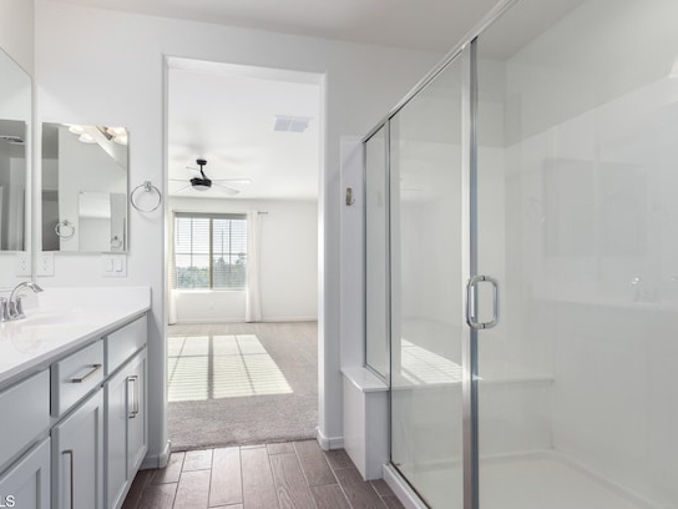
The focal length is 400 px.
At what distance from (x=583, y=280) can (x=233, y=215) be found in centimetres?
749

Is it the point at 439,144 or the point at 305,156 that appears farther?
the point at 305,156

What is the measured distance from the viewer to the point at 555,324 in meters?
1.25

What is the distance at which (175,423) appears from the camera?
2.76 metres

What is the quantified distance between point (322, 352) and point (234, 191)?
434 cm

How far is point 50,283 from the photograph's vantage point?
6.85ft

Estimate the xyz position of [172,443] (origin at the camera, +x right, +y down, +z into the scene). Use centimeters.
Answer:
(-104, 117, 244)

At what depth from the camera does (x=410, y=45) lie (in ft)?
8.65

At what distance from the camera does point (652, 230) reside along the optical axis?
0.99 metres

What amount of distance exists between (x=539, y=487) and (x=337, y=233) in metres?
1.66

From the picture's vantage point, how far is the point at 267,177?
606 centimetres

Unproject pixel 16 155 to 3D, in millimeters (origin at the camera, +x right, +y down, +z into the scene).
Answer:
(-1607, -494, 1947)

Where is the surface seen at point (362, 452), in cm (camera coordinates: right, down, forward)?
(12, 106, 214)

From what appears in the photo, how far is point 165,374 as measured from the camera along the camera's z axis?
88.9 inches

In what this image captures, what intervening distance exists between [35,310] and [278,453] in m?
1.55

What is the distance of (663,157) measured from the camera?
1.01 m

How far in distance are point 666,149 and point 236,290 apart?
7.72 metres

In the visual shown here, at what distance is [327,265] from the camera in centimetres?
249

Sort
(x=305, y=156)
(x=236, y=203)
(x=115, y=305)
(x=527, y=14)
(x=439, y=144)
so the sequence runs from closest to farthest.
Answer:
1. (x=527, y=14)
2. (x=439, y=144)
3. (x=115, y=305)
4. (x=305, y=156)
5. (x=236, y=203)

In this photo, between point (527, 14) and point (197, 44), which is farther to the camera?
point (197, 44)

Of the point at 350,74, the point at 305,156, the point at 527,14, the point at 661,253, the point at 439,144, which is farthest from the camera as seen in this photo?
the point at 305,156

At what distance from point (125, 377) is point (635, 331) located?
6.06ft

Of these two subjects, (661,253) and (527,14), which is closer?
(661,253)
